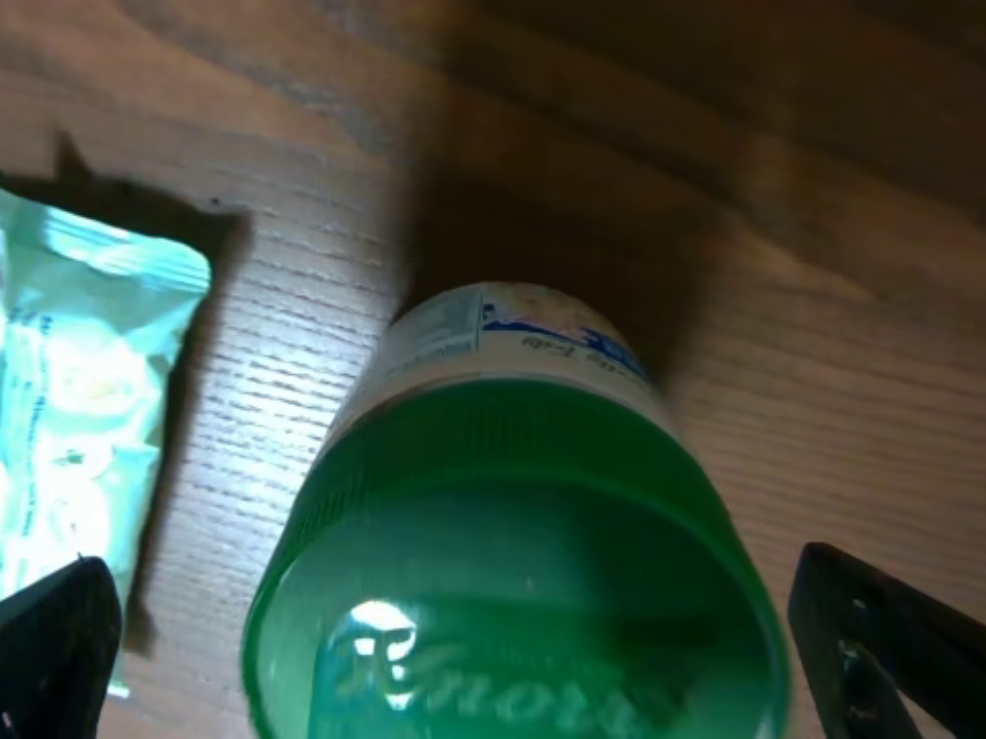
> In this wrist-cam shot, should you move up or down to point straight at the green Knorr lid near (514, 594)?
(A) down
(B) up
B
